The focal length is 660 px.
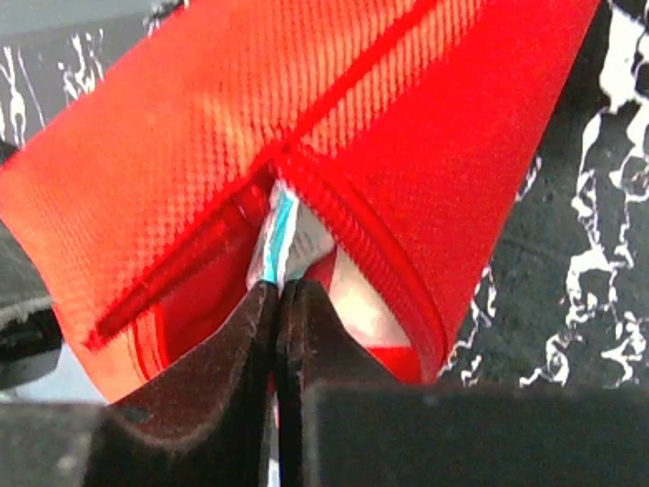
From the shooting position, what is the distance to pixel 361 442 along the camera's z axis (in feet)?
0.13

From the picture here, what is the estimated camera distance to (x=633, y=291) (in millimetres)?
233

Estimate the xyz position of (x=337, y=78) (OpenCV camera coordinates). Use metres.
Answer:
(0.002, -0.025, 0.097)

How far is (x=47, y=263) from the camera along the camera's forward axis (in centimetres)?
10.4

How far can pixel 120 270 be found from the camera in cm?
9.7

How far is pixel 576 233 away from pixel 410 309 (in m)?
0.15

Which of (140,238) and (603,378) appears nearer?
(140,238)

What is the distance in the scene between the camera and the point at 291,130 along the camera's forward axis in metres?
0.09

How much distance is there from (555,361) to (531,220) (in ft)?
0.20

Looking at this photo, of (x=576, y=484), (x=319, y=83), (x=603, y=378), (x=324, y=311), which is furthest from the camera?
(x=603, y=378)

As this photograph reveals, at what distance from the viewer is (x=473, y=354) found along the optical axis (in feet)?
0.96

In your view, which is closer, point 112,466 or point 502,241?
point 112,466

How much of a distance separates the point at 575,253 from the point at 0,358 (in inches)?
12.68

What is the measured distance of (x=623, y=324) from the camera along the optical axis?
240 millimetres

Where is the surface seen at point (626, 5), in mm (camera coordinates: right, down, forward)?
(93, -73, 197)

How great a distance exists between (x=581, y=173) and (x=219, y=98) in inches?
6.60

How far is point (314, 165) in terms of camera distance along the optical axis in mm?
95

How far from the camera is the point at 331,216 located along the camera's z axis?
3.83 inches

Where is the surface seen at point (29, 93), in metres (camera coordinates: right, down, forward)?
(-0.216, -0.109, 0.468)

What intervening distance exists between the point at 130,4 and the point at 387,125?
24.2 centimetres

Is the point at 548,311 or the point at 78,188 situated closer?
the point at 78,188

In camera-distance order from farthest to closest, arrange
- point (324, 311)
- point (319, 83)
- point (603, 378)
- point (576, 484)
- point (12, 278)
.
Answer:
1. point (603, 378)
2. point (12, 278)
3. point (324, 311)
4. point (319, 83)
5. point (576, 484)

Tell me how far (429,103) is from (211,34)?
3.7 cm
